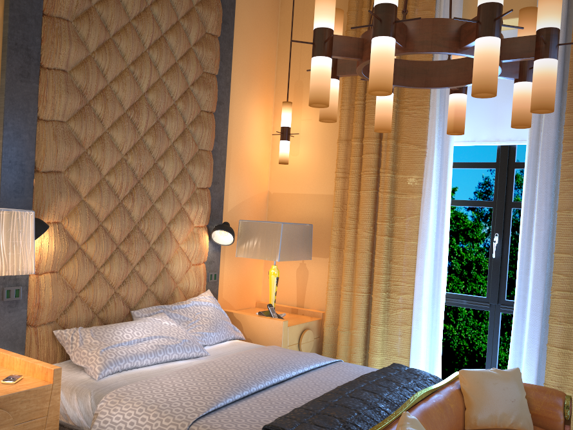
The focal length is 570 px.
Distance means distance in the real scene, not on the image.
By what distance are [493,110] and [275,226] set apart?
1895 mm

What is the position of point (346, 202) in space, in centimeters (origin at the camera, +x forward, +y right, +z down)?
(466, 49, -10)

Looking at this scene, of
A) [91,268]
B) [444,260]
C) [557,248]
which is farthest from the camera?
[444,260]

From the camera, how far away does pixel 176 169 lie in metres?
4.10

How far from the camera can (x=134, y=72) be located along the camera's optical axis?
376 centimetres

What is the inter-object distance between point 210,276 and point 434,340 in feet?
5.90

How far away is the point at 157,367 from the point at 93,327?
0.46 m

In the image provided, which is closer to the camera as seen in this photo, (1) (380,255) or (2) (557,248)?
(2) (557,248)

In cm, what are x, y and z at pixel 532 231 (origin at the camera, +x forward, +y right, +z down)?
(395, 170, 11)

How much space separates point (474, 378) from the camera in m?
3.15

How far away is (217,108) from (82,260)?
1688 mm

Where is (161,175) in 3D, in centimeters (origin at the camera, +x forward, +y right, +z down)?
(398, -87, -28)

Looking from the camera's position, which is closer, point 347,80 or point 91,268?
point 91,268

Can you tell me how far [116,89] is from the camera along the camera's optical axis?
3636mm

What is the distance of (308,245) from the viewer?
184 inches

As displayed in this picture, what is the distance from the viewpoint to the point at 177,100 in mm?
4117

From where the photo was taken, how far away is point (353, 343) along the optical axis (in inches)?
177

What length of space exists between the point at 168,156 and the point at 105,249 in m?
0.83

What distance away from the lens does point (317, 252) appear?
4.95m

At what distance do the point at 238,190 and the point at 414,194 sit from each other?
58.5 inches

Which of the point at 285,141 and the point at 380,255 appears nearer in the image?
the point at 380,255

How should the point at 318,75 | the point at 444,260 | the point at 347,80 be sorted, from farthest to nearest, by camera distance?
the point at 347,80
the point at 444,260
the point at 318,75

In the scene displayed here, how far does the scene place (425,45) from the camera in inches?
87.9
